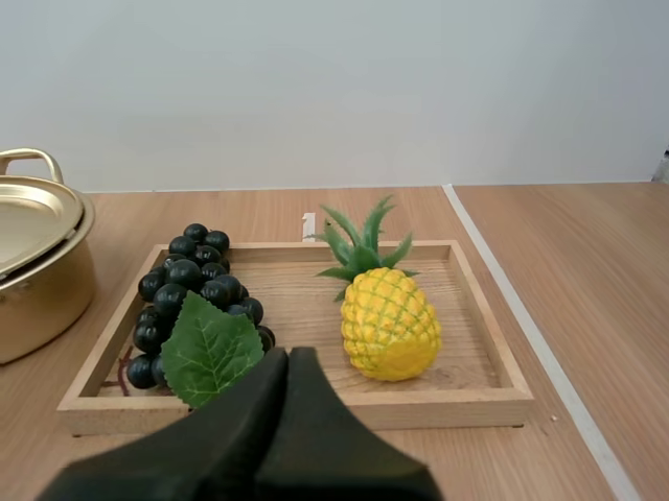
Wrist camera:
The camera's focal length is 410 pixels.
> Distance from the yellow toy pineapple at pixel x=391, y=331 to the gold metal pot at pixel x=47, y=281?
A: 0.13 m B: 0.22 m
B
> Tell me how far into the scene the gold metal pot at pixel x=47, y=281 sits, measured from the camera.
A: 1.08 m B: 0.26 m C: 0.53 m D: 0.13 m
B
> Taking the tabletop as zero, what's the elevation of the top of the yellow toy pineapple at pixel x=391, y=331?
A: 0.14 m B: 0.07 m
B
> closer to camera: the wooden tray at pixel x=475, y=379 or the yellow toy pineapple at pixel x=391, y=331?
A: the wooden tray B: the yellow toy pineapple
B
